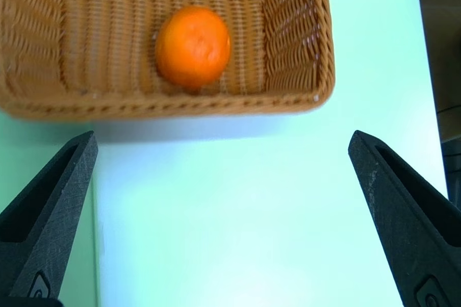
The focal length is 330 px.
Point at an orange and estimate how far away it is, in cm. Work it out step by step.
Position in the image: (194, 43)
Edges: (192, 6), (192, 88)
Size in pixels = 88 - 6 = 82 px
Real size ~ 7.2 cm
Depth = focal length * real size / size in pixels = 330 * 7.2 / 82 = 29.0 cm
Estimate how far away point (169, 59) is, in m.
0.294
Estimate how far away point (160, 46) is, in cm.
29.9
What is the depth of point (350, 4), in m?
0.405
